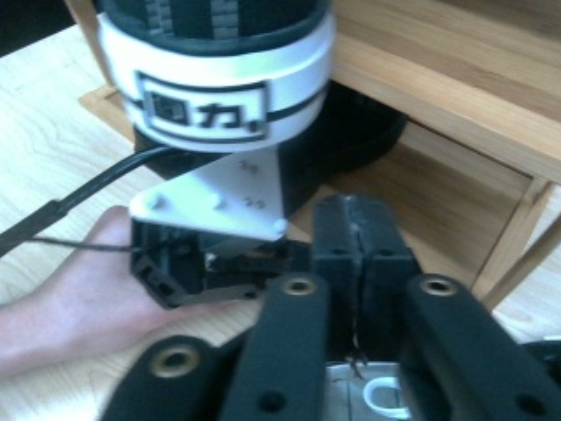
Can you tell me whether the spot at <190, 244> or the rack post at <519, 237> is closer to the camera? the spot at <190, 244>
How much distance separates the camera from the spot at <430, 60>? 16.1 centimetres
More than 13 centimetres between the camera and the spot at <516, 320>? yes
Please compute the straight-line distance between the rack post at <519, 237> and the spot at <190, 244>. 27.0 centimetres
